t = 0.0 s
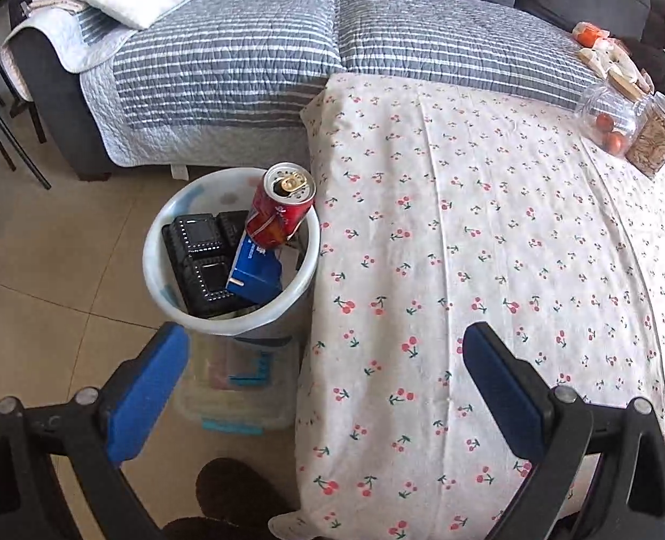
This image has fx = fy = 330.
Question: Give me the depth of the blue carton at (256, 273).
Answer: 31.8 centimeters

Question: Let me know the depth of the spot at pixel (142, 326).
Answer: 57.9 centimeters

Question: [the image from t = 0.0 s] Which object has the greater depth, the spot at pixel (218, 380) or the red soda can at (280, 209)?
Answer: The spot at pixel (218, 380)

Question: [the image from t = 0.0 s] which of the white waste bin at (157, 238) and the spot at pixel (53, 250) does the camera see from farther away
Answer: The spot at pixel (53, 250)

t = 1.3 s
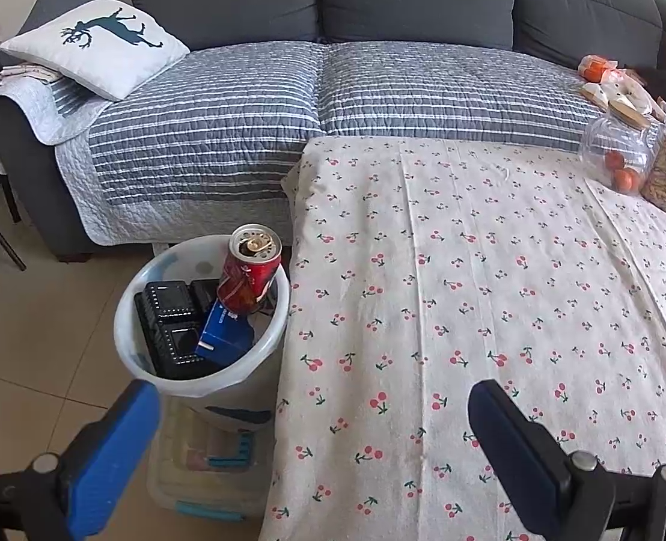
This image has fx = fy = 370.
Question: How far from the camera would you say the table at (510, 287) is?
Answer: 34.0 centimeters

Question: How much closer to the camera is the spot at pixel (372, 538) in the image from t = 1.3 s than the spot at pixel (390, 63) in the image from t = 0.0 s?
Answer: 27.0 centimeters

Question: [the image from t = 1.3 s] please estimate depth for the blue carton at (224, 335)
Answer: 34.1 centimeters

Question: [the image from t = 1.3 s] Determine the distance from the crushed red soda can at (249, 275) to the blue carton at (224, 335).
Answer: 6.7 centimeters

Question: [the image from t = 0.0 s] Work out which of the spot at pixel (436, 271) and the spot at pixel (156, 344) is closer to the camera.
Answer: The spot at pixel (156, 344)

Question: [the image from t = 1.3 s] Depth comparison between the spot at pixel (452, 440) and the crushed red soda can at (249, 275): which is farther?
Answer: The crushed red soda can at (249, 275)

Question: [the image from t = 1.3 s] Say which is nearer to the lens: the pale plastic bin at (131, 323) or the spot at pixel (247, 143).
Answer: The pale plastic bin at (131, 323)

